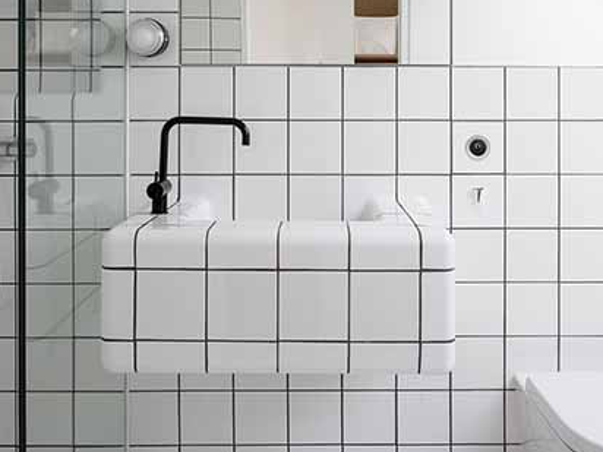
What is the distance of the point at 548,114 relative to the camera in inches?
90.8

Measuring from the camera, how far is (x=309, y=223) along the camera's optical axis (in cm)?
189

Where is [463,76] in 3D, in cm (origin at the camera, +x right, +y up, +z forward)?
(42, 39, 231)

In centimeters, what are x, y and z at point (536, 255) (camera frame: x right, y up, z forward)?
(62, -8, 232)

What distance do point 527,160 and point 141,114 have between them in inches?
40.1

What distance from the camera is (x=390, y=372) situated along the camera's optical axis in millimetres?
1754

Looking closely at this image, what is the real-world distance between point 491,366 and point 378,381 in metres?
0.30

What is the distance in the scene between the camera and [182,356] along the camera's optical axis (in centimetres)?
175

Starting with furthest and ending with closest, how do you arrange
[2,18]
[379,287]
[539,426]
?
[539,426] → [379,287] → [2,18]

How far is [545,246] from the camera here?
2.32 metres

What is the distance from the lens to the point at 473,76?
2.31 m

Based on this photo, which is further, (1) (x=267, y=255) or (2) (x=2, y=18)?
(1) (x=267, y=255)

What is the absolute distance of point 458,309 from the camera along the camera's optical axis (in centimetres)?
234

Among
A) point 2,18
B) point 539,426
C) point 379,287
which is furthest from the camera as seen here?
point 539,426

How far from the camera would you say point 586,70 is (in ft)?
7.56

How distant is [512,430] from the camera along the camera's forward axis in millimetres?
2344

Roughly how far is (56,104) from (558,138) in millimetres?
1316

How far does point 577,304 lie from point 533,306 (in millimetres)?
118

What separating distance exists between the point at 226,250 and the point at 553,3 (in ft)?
3.86

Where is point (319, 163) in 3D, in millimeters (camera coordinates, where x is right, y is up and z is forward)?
(49, 165, 2324)

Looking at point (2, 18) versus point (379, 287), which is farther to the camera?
point (379, 287)

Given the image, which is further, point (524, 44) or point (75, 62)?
point (524, 44)

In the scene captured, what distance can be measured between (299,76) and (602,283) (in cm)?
97
